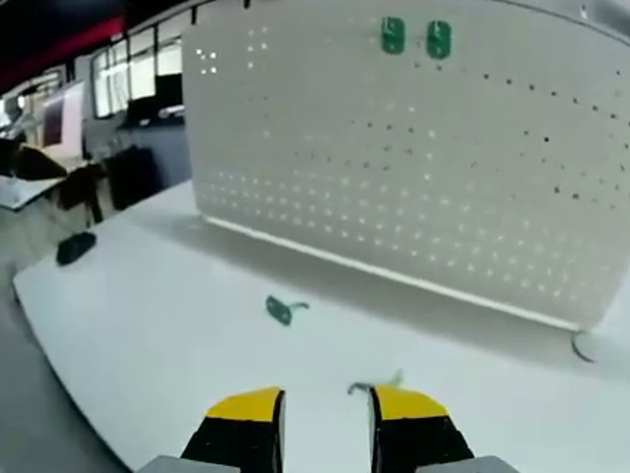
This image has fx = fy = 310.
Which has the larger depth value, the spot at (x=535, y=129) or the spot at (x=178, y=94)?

The spot at (x=178, y=94)

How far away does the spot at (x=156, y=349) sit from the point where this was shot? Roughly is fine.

0.30 m

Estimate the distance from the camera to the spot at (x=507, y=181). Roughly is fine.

0.29 m

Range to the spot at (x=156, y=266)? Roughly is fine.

0.44 m

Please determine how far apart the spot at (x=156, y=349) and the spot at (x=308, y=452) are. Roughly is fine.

0.20 m

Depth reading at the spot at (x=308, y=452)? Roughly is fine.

0.21 m

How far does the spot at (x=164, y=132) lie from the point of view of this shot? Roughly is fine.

2.26 m

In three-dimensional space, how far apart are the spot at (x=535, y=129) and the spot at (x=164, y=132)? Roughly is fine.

2.63 m

